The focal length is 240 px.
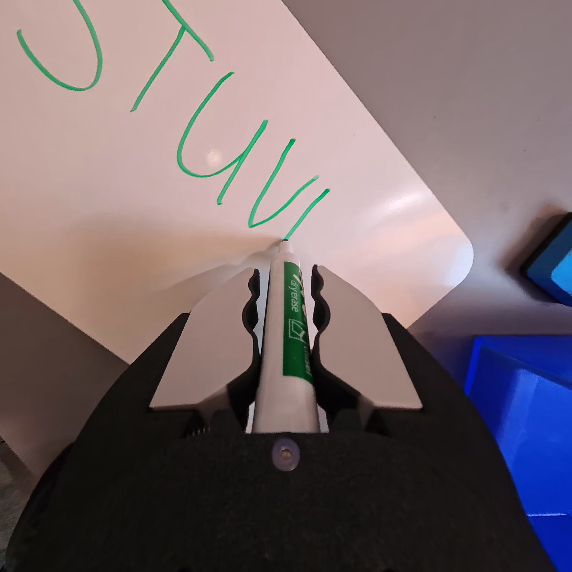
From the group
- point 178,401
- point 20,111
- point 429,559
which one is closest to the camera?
point 429,559

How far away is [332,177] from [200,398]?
14.0 centimetres

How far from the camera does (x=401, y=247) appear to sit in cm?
16.2

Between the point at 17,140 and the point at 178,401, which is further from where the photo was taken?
the point at 17,140

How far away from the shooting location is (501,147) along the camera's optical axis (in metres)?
0.149

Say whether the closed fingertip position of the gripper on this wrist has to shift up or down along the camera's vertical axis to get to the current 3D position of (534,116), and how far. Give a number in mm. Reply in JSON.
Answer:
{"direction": "up", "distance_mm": 95}

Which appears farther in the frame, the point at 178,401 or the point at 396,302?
the point at 396,302

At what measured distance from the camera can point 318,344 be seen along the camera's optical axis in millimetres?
80

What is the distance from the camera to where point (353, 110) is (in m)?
0.141

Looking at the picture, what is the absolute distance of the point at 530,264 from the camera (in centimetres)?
16.8

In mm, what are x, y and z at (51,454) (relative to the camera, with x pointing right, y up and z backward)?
(-189, -136, -194)

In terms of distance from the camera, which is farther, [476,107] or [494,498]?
[476,107]

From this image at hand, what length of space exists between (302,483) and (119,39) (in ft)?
0.689

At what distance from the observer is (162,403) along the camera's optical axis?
63 millimetres

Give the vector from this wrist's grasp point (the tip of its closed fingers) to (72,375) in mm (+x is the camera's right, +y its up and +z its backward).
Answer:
(-158, -74, -33)

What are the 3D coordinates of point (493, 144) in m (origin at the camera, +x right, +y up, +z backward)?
(0.129, 0.088, -0.149)

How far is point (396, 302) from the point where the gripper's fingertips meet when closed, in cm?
8.6

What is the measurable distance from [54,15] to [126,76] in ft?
0.137

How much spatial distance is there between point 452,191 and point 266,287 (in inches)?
5.37

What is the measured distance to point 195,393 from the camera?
65 mm

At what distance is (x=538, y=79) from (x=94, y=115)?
25.9cm

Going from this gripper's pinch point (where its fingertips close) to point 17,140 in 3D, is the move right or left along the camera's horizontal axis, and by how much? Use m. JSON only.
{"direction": "left", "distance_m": 0.154}

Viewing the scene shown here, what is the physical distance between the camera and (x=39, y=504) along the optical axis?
181 millimetres

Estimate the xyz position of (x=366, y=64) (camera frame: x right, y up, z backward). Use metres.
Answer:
(0.046, 0.126, -0.136)

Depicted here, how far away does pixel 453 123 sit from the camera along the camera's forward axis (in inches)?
5.71

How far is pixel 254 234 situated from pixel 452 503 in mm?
144

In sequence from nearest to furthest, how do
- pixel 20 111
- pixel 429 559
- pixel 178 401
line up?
1. pixel 429 559
2. pixel 178 401
3. pixel 20 111
